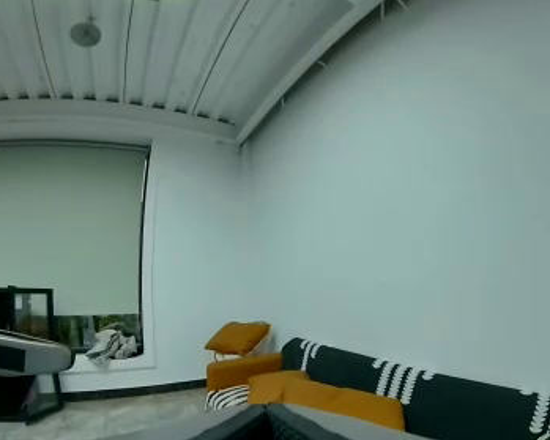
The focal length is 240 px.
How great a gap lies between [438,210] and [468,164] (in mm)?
233

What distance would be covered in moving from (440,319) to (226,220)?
215.0 cm

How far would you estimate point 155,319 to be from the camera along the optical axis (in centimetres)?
191.1

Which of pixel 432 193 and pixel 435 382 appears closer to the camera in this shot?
pixel 435 382

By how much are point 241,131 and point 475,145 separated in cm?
225.8

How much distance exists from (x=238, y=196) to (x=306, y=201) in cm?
112.4

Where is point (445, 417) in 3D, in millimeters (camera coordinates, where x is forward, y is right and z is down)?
(603, 677, 706)

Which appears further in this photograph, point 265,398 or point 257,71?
point 257,71

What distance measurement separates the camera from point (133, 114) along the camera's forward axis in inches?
87.35

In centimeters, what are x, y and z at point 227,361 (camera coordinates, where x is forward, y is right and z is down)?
(133.9, -30.9, 90.1)

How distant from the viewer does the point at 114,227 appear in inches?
81.01

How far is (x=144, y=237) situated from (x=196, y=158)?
1.019m

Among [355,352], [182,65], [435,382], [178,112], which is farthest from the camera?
[178,112]

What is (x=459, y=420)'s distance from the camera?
556mm

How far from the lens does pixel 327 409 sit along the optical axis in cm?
70.1

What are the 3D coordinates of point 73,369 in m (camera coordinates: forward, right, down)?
(1.397, -1.760, 1.175)

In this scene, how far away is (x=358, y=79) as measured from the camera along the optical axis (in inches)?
60.00

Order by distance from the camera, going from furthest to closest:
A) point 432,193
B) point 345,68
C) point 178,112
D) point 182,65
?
1. point 178,112
2. point 182,65
3. point 345,68
4. point 432,193

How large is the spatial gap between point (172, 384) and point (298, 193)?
6.814 feet

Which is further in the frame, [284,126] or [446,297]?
[284,126]

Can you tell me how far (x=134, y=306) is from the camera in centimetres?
195.2

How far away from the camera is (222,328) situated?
1.947 metres

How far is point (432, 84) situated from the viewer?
1.061 meters
